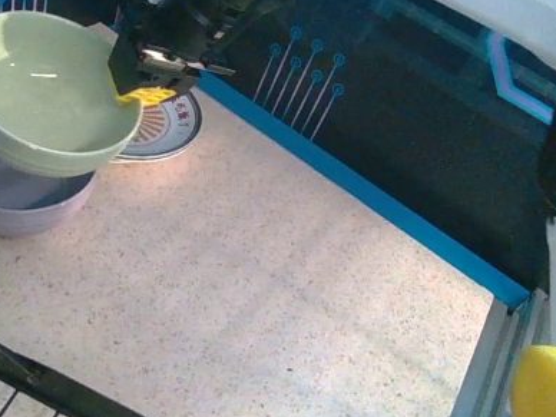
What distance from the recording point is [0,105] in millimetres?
451

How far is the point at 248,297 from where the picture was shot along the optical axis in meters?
0.596

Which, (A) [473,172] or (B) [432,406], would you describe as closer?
(B) [432,406]

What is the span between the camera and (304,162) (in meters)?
0.799

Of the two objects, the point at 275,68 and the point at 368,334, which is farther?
the point at 275,68

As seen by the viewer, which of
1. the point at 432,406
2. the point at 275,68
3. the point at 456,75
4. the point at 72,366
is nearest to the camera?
the point at 72,366

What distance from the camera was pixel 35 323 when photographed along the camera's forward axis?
19.13 inches

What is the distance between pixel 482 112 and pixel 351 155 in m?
0.192

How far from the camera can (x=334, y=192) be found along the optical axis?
2.538ft

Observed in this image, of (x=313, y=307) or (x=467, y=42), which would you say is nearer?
(x=313, y=307)

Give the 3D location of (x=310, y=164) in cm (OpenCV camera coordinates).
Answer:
(4.5, -6.5, 80.9)

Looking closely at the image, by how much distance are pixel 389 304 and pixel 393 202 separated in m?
0.194

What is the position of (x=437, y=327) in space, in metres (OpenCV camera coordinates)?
(0.182, 0.135, 0.671)

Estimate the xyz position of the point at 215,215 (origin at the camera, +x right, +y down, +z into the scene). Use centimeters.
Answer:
(-7.5, 0.8, 66.1)

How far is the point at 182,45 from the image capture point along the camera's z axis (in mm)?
431

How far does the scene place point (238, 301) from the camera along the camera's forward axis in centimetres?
58.8

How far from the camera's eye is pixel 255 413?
0.513 m

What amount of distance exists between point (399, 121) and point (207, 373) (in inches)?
17.06

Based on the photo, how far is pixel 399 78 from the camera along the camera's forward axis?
2.429ft

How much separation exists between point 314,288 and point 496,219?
0.291 meters

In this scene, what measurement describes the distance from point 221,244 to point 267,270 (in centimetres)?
5.9

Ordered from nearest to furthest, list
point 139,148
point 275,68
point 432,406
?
point 432,406
point 139,148
point 275,68

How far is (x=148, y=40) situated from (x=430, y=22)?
40.7 centimetres
